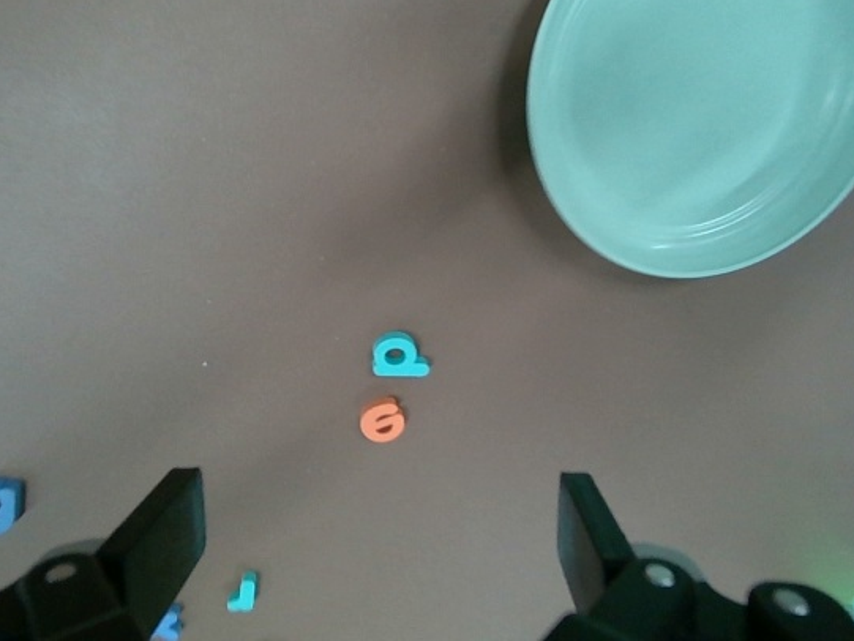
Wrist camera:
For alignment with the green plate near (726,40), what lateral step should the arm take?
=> right 16.6 centimetres
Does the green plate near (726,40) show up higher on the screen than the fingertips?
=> yes
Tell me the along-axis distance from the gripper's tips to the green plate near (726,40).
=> roughly 16.4 centimetres
